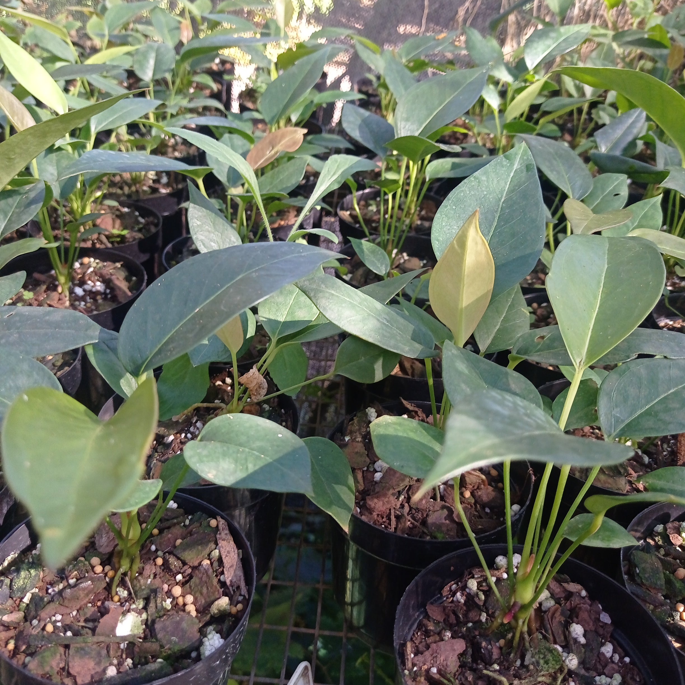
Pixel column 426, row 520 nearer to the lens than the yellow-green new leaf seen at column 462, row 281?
No.
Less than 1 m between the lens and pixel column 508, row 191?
Yes.
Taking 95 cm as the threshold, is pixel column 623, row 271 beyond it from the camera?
No.
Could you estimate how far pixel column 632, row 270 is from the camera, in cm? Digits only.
47.4
